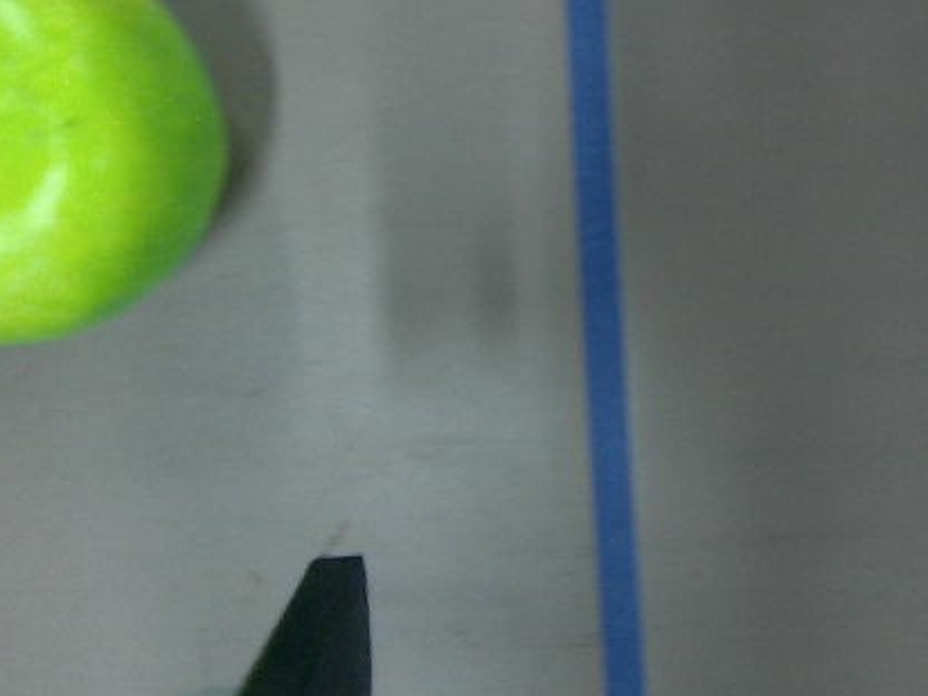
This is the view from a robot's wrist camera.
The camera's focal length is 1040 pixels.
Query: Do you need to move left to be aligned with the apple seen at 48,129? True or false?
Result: True.
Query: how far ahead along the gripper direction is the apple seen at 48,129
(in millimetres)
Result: About 37 millimetres.
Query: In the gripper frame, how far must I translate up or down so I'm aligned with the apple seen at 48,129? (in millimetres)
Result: Up by 67 millimetres.
